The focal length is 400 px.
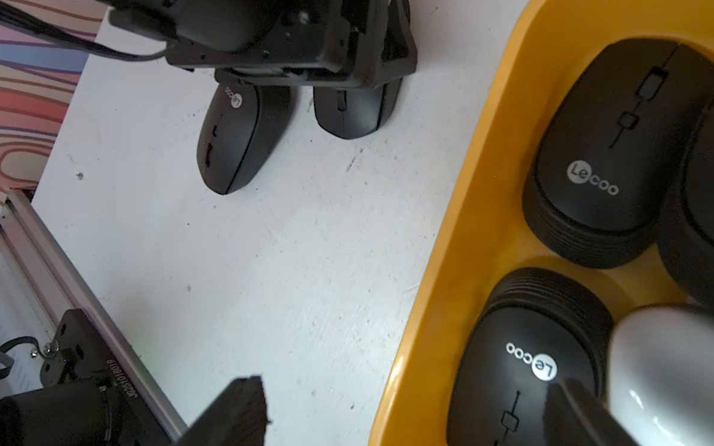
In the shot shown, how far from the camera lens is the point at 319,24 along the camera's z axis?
15.3 centimetres

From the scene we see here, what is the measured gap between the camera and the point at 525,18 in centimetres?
14.2

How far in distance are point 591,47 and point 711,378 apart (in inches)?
5.30

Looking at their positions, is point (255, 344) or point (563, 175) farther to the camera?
point (255, 344)

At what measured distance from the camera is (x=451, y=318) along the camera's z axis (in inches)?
7.06

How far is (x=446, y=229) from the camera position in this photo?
6.12 inches

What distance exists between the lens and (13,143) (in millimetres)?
501

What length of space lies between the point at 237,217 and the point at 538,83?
0.23 meters

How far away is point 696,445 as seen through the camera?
129 millimetres

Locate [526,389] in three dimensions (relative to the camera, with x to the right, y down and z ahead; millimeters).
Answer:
(71, 64, 165)

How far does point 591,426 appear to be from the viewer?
0.07 metres

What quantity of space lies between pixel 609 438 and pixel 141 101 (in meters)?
0.43

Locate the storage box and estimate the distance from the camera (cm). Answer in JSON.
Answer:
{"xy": [483, 166], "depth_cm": 15.6}

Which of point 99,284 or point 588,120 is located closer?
point 588,120

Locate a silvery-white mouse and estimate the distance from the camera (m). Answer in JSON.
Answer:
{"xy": [707, 413], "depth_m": 0.127}

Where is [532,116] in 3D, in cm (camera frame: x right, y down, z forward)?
(8.2, -4.6, 17.4)

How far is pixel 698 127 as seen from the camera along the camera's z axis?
12.1 cm

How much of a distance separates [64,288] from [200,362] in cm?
20.1

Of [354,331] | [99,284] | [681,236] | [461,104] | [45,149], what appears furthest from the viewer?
[45,149]
